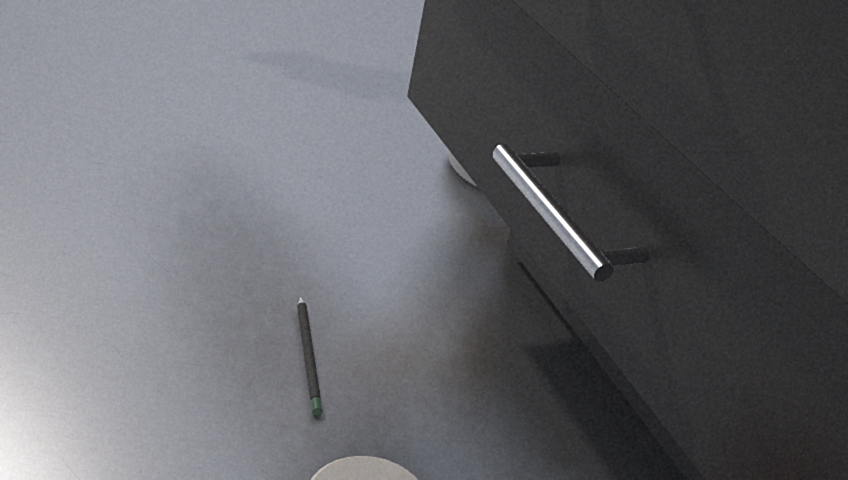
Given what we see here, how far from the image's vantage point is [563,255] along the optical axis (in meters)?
0.567

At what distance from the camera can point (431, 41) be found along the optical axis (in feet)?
2.298

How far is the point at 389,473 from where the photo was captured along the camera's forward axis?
0.481 metres

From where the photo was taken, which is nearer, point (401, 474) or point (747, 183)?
point (747, 183)

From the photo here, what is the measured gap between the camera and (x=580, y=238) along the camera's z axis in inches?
19.33

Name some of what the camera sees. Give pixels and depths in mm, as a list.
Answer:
- pen (309, 359): 720 mm

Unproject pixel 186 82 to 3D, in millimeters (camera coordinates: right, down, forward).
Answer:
(-248, -164, 1050)

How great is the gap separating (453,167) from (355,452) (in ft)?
1.304

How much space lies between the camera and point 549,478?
2.216ft

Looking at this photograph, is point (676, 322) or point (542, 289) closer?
point (676, 322)

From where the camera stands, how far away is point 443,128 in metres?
0.694

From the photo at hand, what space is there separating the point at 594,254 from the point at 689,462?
0.845 feet

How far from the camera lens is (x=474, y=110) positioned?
650 mm

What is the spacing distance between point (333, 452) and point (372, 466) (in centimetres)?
18.4

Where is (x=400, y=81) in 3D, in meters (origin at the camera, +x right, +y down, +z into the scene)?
(-0.027, -0.180, 1.142)

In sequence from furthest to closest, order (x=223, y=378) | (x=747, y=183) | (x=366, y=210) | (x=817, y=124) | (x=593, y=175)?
(x=366, y=210) → (x=223, y=378) → (x=593, y=175) → (x=747, y=183) → (x=817, y=124)

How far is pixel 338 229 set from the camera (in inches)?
34.46

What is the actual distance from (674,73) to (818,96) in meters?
0.078
